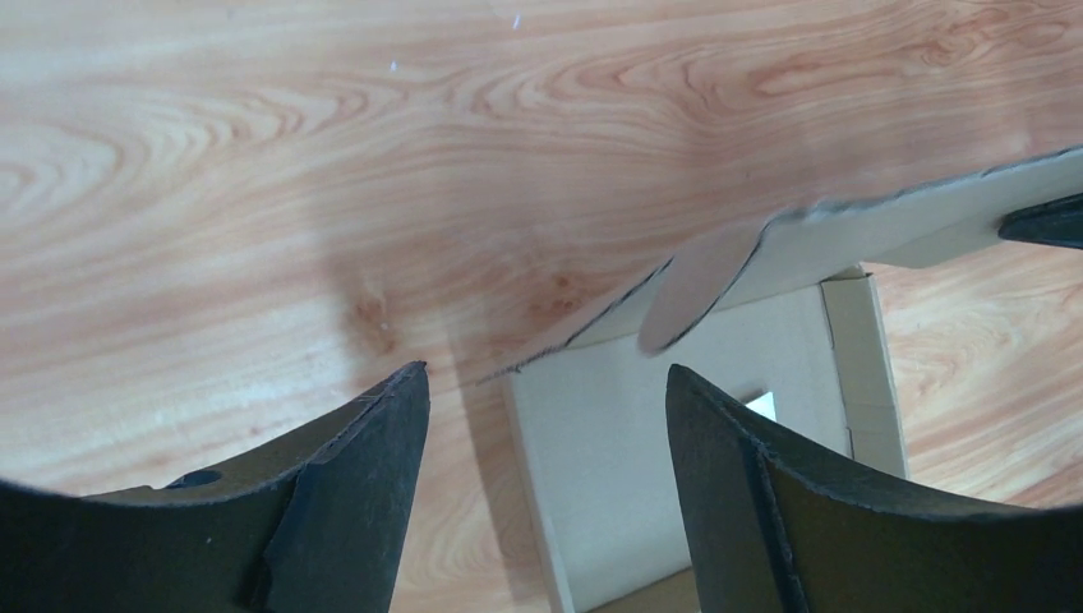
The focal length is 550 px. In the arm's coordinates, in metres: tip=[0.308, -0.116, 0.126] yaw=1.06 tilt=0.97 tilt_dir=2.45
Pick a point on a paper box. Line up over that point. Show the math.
Paper box: pixel (754, 309)
Where the gripper would land: (484, 360)
Error right in the image ≈ 0.149 m
Error up in the image ≈ 0.029 m
Image right, in the arm's axes = (cos(yaw), sin(yaw)) = (cos(1.06), sin(1.06)) = (0.489, 0.872)
Image up, in the arm's axes = (-sin(yaw), cos(yaw)) = (-0.872, 0.489)
Move = error right * image right + error up * image up = 0.149 * (0.489, 0.872) + 0.029 * (-0.872, 0.489) = (0.048, 0.144) m
Goal = tip + move = (0.308, -0.116) + (0.048, 0.144) = (0.356, 0.028) m
Distance to move = sqrt(0.048^2 + 0.144^2) = 0.152 m
Lined up to begin with (within 0.02 m)? 0.152 >= 0.02, so no
